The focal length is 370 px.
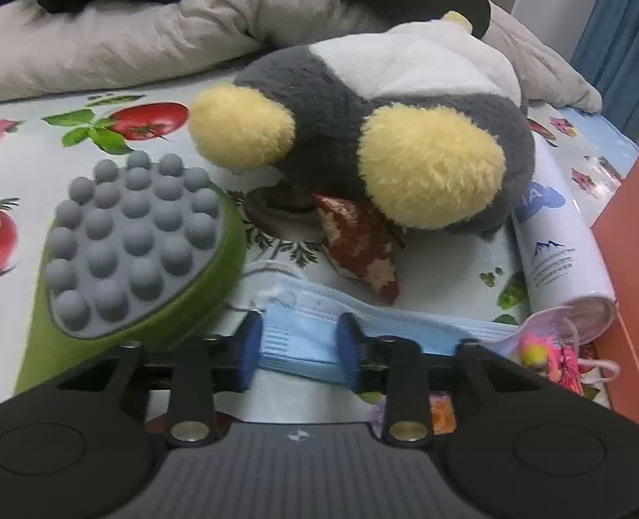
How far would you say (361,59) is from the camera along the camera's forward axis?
18.1 cm

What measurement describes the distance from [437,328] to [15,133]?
0.33 meters

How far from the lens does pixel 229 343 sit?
0.10m

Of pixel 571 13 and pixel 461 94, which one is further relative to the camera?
pixel 571 13

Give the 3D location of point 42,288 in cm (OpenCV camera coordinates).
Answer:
(-11.6, 1.4, 12.3)

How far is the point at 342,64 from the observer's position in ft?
0.60

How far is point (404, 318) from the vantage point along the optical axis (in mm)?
160

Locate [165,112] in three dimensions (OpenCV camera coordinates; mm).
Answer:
(-127, -121, 269)

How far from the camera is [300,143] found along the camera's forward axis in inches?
7.10

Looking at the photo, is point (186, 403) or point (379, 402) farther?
point (379, 402)

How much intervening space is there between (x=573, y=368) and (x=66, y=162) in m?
0.35

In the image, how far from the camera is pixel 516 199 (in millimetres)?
161

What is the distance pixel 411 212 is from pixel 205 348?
0.09 metres

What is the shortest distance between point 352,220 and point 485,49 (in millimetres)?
205

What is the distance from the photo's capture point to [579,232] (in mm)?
202

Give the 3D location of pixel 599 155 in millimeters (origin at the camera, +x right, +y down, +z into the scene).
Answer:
(463, -160, 458)

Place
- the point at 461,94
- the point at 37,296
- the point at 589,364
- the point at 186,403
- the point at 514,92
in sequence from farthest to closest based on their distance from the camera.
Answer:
the point at 514,92, the point at 589,364, the point at 461,94, the point at 37,296, the point at 186,403

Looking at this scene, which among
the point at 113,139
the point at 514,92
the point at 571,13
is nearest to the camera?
the point at 113,139

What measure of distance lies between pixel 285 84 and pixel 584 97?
76.0cm

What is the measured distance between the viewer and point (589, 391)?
0.19 m

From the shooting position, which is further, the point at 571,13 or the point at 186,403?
the point at 571,13

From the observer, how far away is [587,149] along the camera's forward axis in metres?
0.46
